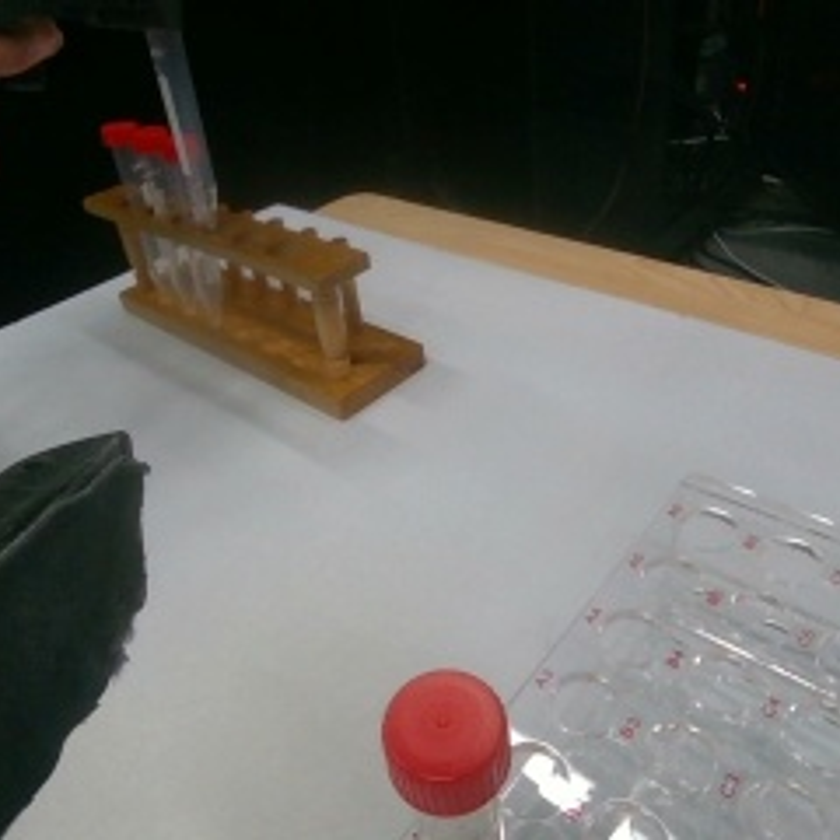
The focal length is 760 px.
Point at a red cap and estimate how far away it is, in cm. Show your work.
Location: (446, 740)
Endpoints: (386, 743), (509, 743)
Size in pixels = 509 - 386 = 123 px
Actual size ~ 2.0 cm
Depth = focal length * actual size / size in pixels = 760 * 2.0 / 123 = 12.4 cm
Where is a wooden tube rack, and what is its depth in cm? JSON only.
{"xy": [288, 330], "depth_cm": 47.5}
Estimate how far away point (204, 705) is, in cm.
27.9
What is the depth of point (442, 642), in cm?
29.0
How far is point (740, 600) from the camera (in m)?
0.208
